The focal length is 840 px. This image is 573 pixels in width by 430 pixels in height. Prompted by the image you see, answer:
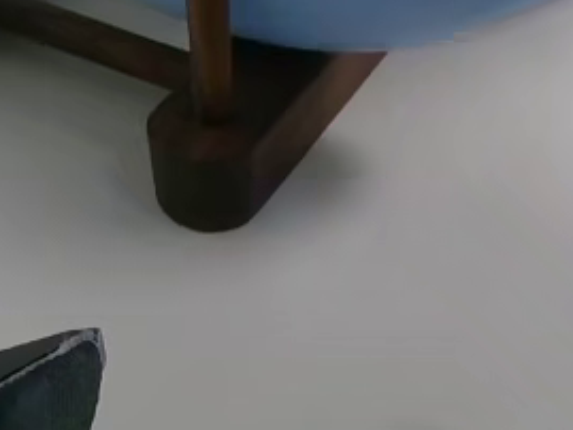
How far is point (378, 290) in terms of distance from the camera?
155mm

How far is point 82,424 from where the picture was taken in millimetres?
94

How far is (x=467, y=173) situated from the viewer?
177mm

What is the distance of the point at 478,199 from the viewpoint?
17.2cm

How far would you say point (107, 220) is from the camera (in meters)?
0.17

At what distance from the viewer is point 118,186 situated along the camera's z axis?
17.4 cm

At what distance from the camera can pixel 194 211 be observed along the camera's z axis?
0.16m

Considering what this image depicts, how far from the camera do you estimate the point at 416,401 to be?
13.8 centimetres

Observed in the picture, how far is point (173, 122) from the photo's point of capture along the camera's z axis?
166 millimetres
